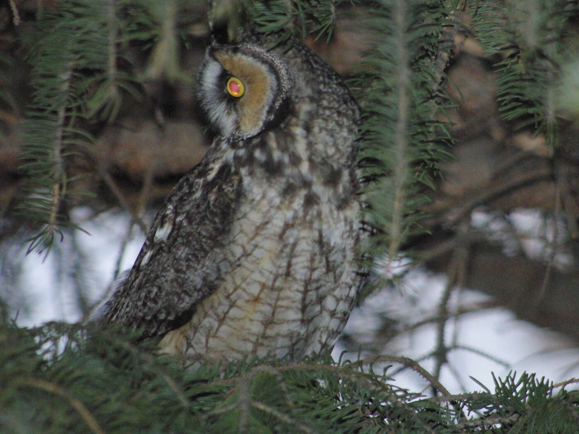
Prompt: I'd like the distance from the camera to the owl near <256, 217>.
A) 32.5 cm
B) 69.2 cm
C) 7.2 cm
D) 15.3 cm
Response: B

Prompt: Distance from the owl near <256, 217> to pixel <485, 13>?
A) 29.4 cm
B) 62.0 cm
C) 130.9 cm
Response: A

Prompt: Estimate how far from the lens pixel <485, 13> is.
A) 97.5 cm
B) 49.1 cm
C) 24.7 cm
Response: B

Prompt: Please verify whether the lens is less than 30 cm from pixel <46, 212>.
A) No
B) Yes
Response: A

Prompt: Range to pixel <341, 136>?
A) 132.3 cm
B) 73.6 cm
Response: B

Prompt: Estimate the camera's range to pixel <537, 87>.
A) 45.5 cm
B) 16.3 cm
C) 27.2 cm
Response: A

